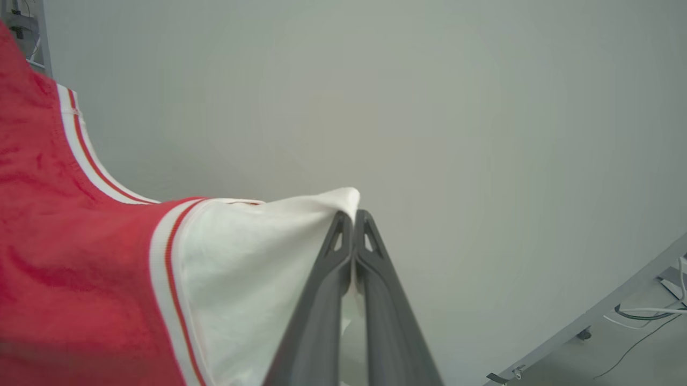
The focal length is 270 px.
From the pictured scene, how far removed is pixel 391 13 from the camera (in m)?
0.34

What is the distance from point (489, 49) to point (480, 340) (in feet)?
1.58

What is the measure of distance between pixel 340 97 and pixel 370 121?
0.06 metres

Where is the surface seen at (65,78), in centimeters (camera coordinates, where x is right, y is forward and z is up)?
(-58.8, 52.9, 24.0)

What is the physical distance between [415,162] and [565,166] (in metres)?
0.20

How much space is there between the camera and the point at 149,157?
554 millimetres

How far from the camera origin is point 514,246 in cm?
42.1

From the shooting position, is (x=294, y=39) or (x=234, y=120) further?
(x=234, y=120)

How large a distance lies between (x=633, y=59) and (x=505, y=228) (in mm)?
257

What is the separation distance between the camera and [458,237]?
0.44 m

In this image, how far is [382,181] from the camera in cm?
43.3

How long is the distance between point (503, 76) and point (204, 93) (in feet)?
1.51

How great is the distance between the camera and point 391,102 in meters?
0.38

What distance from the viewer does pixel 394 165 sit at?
0.42 m

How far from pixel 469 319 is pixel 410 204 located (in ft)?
0.84

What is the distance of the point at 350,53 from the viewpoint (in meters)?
0.37

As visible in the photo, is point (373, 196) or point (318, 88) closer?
point (318, 88)

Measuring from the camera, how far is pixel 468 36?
32.5cm

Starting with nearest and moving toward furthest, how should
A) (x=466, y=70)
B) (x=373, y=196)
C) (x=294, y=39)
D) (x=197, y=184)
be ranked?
(x=466, y=70), (x=294, y=39), (x=373, y=196), (x=197, y=184)

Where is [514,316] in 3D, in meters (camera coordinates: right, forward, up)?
(0.294, 0.444, -0.213)

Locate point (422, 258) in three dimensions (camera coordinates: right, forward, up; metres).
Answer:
(0.144, 0.477, -0.120)

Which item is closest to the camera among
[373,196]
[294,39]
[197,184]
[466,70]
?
[466,70]

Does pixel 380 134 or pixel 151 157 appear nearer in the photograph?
pixel 380 134
